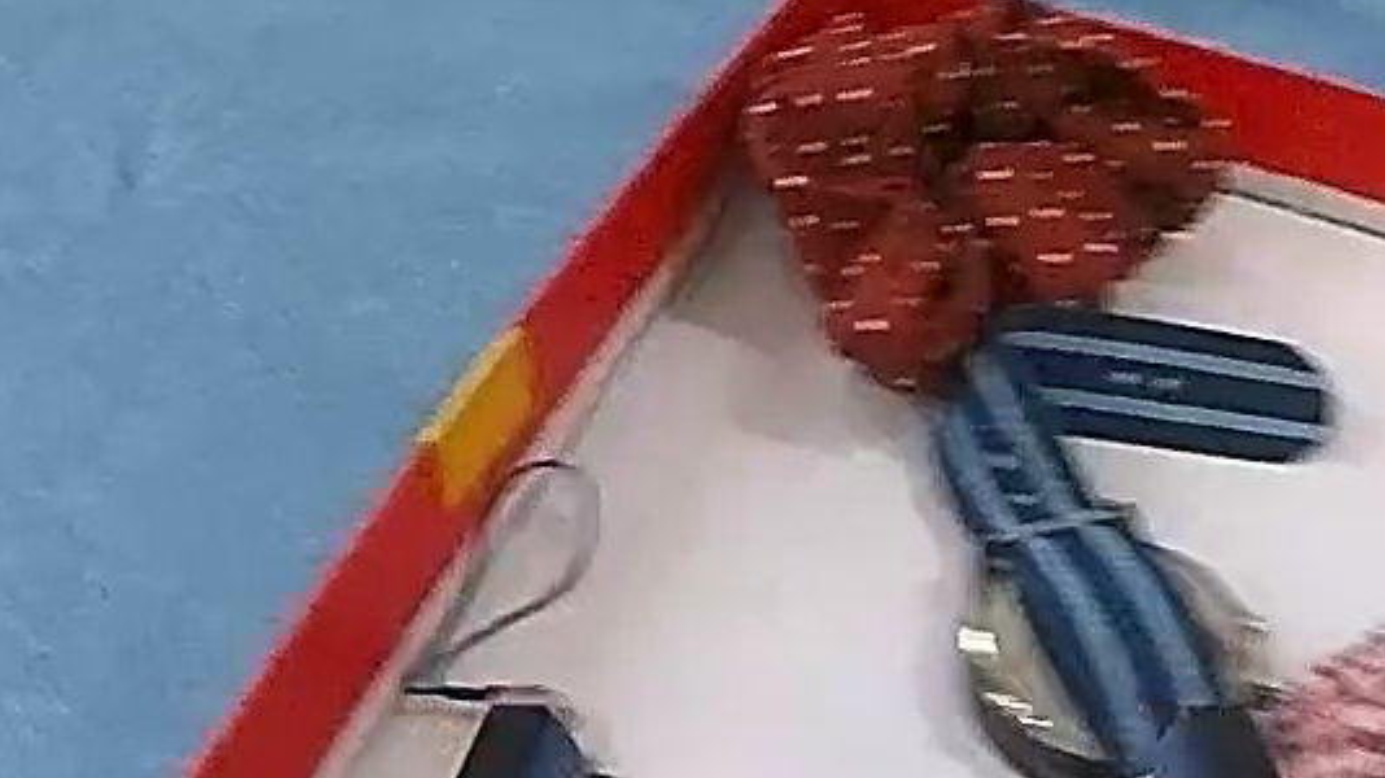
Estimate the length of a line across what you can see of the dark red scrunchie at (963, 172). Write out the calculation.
True span ~ 7.2 cm
Edge pixels: (793, 258), (1158, 55)
Span in the image = sqrt((1158 - 793)**2 + (258 - 55)**2) = 418 px
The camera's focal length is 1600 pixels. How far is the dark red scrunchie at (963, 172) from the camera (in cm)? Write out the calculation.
Depth = focal length * true span / span in the image = 1600 * 7.2 / 418 = 27.6 cm
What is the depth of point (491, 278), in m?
0.273
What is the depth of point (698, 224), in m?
0.278
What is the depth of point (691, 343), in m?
0.261
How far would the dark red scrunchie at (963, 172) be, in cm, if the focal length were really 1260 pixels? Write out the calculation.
Depth = focal length * true span / span in the image = 1260 * 7.2 / 418 = 21.7 cm
